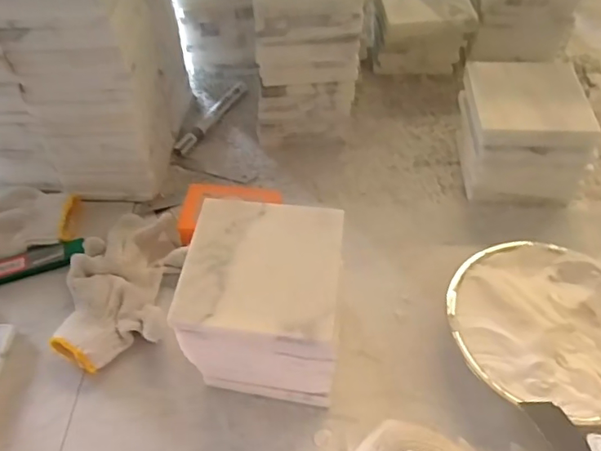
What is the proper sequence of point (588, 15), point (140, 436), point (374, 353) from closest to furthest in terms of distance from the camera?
1. point (140, 436)
2. point (374, 353)
3. point (588, 15)

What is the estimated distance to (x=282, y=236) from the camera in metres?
0.35

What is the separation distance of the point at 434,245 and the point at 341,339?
139 mm

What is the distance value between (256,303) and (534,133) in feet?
0.99

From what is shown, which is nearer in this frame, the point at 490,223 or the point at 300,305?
the point at 300,305

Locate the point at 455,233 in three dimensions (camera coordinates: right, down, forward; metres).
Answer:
(0.152, 0.008, 0.522)

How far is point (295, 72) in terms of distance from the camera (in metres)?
0.54

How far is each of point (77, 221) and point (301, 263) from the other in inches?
11.57

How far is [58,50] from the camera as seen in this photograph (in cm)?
42.7

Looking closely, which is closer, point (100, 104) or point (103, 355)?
point (103, 355)

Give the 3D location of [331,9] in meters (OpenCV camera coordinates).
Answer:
(0.029, -0.199, 0.480)

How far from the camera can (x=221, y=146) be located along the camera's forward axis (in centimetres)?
61.4

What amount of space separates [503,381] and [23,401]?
375mm

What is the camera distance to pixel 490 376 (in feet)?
1.26

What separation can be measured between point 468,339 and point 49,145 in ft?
1.39

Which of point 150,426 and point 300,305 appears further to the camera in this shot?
point 150,426

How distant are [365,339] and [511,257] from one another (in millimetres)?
142

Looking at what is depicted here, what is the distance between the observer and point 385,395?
1.374 feet

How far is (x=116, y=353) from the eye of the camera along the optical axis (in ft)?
1.39

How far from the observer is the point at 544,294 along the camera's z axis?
1.404ft

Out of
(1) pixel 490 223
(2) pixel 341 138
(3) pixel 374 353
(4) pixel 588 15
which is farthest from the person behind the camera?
(4) pixel 588 15

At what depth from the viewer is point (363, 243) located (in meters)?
0.51

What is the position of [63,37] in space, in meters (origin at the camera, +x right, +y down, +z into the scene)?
(-0.196, -0.156, 0.417)
